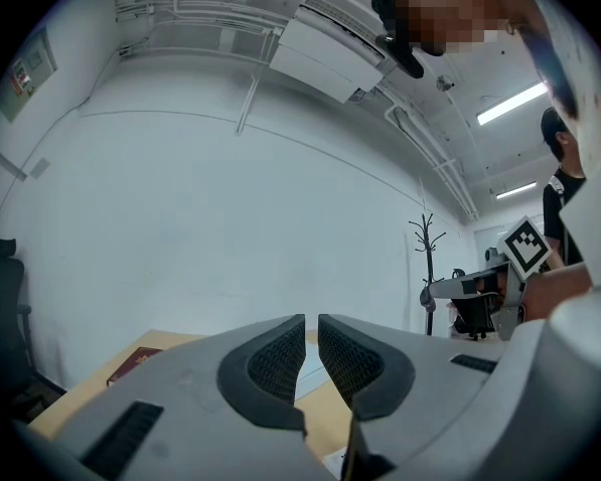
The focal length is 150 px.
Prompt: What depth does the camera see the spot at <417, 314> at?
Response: about 1.378m

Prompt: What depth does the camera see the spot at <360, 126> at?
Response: about 1.595m

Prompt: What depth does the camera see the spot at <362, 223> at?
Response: about 1.212m

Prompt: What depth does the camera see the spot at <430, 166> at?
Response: about 2.439m

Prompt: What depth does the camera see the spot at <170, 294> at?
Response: about 0.598m

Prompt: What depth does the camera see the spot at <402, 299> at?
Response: about 1.287m

